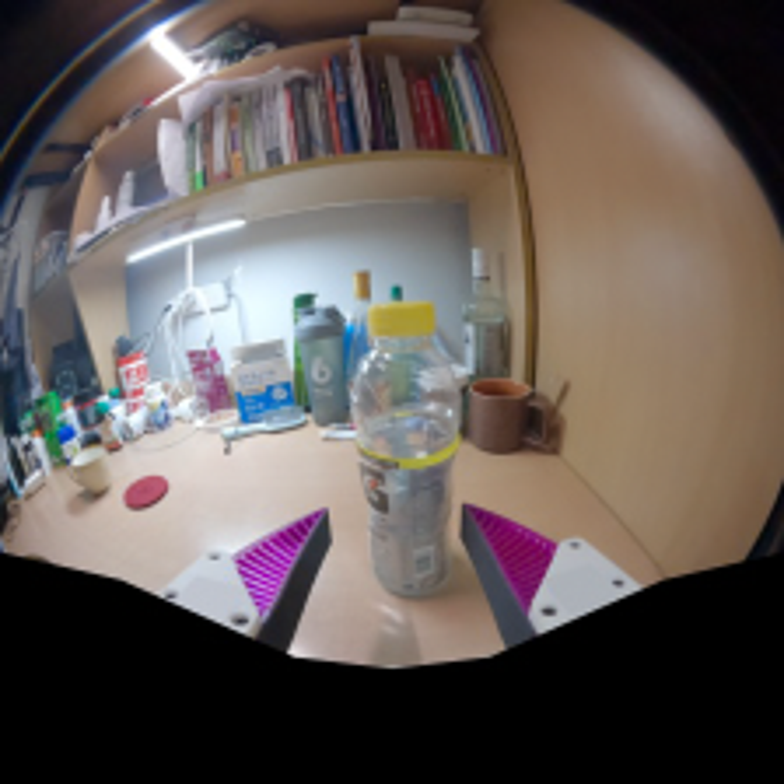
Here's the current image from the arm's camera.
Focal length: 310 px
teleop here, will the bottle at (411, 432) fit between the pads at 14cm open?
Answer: yes
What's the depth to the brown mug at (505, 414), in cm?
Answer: about 42.9cm
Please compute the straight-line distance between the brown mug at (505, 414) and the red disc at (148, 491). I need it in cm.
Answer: about 56.9cm
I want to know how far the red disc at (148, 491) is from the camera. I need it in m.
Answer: about 0.338m
